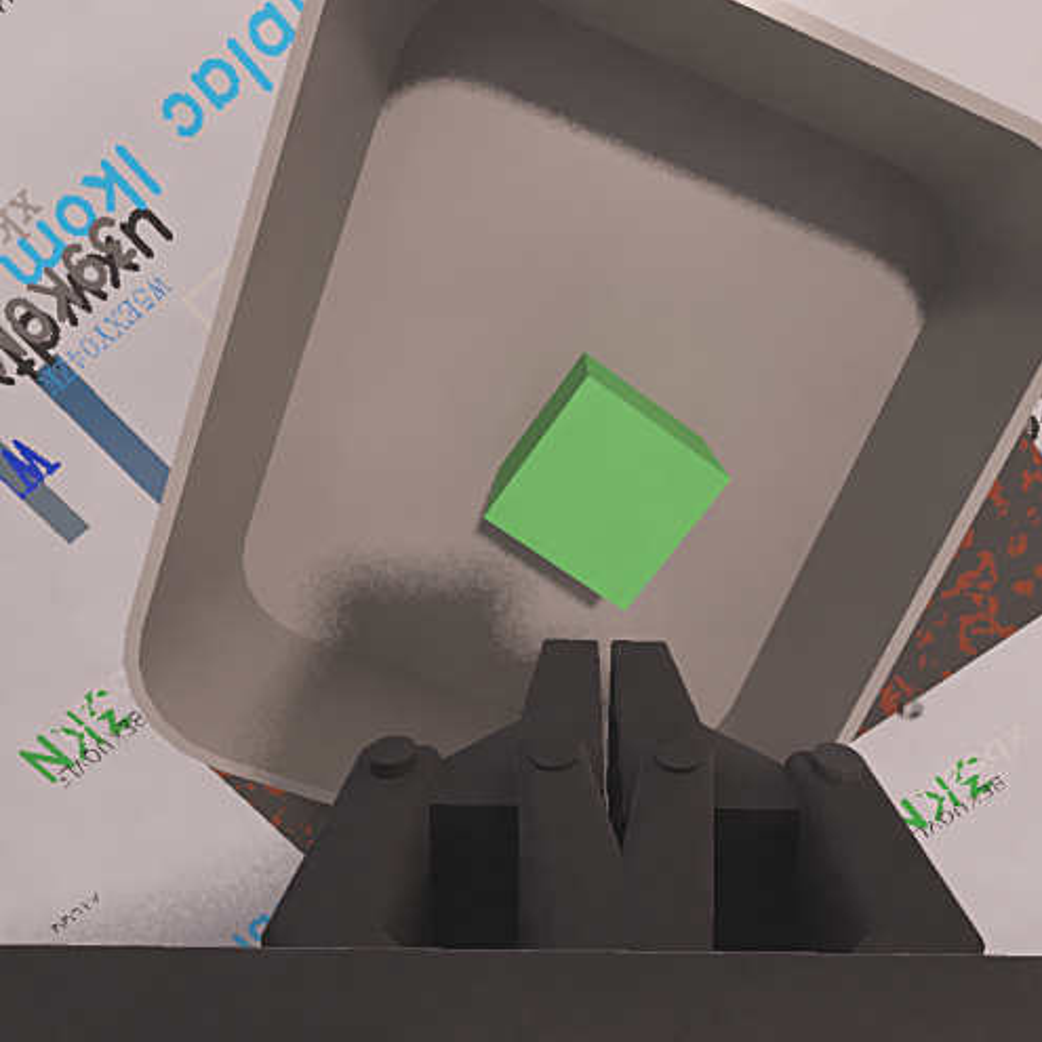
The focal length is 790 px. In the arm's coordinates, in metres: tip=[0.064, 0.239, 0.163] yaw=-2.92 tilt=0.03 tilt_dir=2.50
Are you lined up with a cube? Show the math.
Cube: pixel (605, 483)
Where the gripper would land: (579, 435)
Gap right in the picture ~ 0.009 m
Gap up in the picture ~ -0.016 m
Picture right, in the arm's axes = (cos(yaw), sin(yaw)) = (cos(-2.92), sin(-2.92)) = (-0.976, -0.220)
Picture up, in the arm's axes = (-sin(yaw), cos(yaw)) = (0.220, -0.976)
Move = gap right * picture right + gap up * picture up = 0.009 * (-0.976, -0.220) + (-0.016) * (0.220, -0.976) = (-0.012, 0.014) m
Target = tip + move = (0.064, 0.239) + (-0.012, 0.014) = (0.052, 0.253) m
Distance to move = sqrt((-0.012)**2 + 0.014**2) = 0.018 m
Lined up (within 0.02 m)? 0.018 < 0.02, so yes
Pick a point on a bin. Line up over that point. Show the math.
Bin: pixel (636, 226)
Where the gripper would land: (579, 435)
Gap right in the picture ~ 0.022 m
Gap up in the picture ~ 0.069 m
Picture right, in the arm's axes = (cos(yaw), sin(yaw)) = (cos(-2.92), sin(-2.92)) = (-0.976, -0.220)
Picture up, in the arm's axes = (-sin(yaw), cos(yaw)) = (0.220, -0.976)
Move = gap right * picture right + gap up * picture up = 0.022 * (-0.976, -0.220) + 0.069 * (0.220, -0.976) = (-0.006, -0.072) m
Target = tip + move = (0.064, 0.239) + (-0.006, -0.072) = (0.058, 0.167) m
Distance to move = sqrt((-0.006)**2 + (-0.072)**2) = 0.072 m
Lined up already (within 0.02 m)? 0.072 >= 0.02, so no
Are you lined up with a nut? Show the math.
Nut: pixel (914, 712)
Where the gripper would land: (579, 435)
Gap right in the picture ~ 0.159 m
Gap up in the picture ~ -0.144 m
Picture right, in the arm's axes = (cos(yaw), sin(yaw)) = (cos(-2.92), sin(-2.92)) = (-0.976, -0.220)
Picture up, in the arm's axes = (-sin(yaw), cos(yaw)) = (0.220, -0.976)
Move = gap right * picture right + gap up * picture up = 0.159 * (-0.976, -0.220) + (-0.144) * (0.220, -0.976) = (-0.187, 0.106) m
Target = tip + move = (0.064, 0.239) + (-0.187, 0.106) = (-0.123, 0.345) m
Distance to move = sqrt((-0.187)**2 + 0.106**2) = 0.215 m
Lined up (within 0.02 m)? 0.215 >= 0.02, so no
